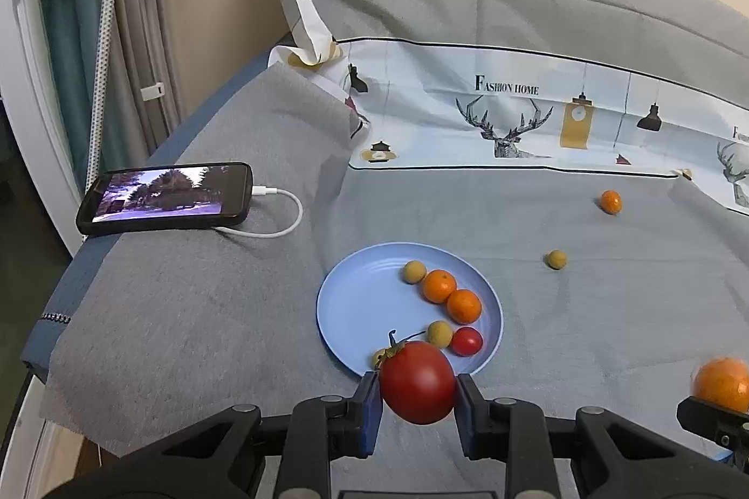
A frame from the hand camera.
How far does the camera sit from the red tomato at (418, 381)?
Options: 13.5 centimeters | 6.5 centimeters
13.5 centimeters
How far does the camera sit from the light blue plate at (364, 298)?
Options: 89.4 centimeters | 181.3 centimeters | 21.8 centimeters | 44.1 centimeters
44.1 centimeters
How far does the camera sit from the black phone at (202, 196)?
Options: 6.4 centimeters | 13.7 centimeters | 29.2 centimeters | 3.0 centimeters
29.2 centimeters
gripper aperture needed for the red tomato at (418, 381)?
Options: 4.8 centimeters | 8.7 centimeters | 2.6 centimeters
2.6 centimeters
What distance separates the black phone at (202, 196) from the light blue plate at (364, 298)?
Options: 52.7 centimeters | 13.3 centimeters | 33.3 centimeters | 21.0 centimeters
21.0 centimeters
